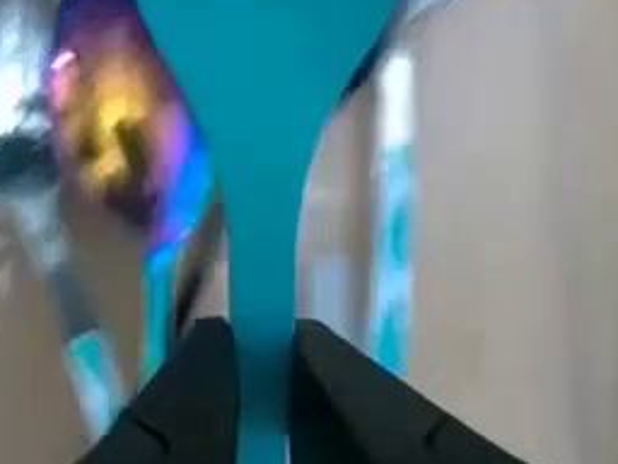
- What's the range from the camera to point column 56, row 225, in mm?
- 151 mm
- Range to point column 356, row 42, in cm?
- 9.5 cm
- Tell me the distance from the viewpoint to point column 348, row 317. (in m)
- 0.172 m
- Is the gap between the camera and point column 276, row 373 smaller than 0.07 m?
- no
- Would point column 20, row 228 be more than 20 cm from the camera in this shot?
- no
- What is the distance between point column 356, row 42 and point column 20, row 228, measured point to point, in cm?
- 8.8 cm
